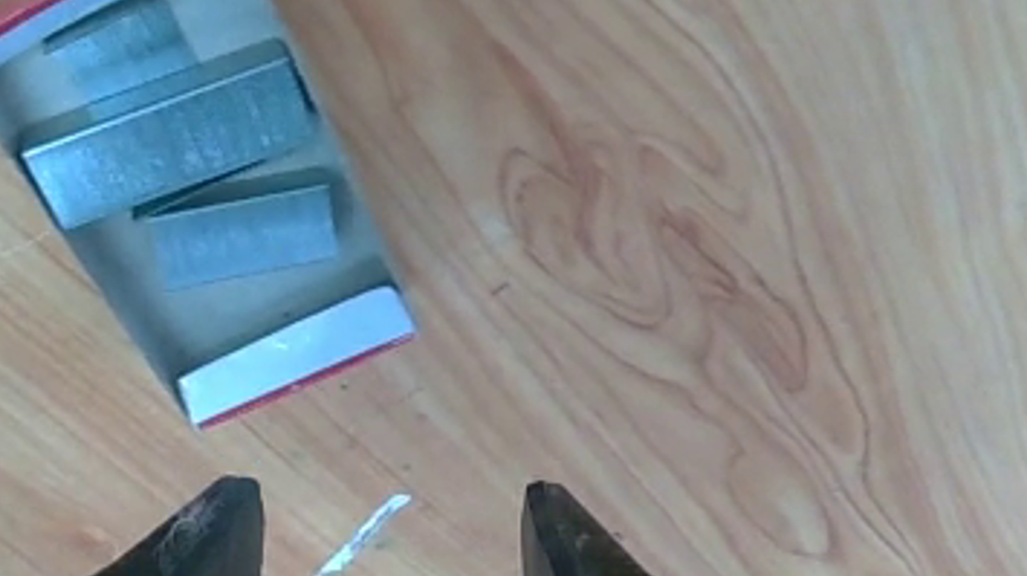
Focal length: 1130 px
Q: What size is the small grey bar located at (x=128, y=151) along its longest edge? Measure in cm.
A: Around 3.7 cm
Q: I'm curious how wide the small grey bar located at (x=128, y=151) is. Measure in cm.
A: Around 1.5 cm
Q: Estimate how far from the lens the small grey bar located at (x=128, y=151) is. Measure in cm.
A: Around 14.7 cm
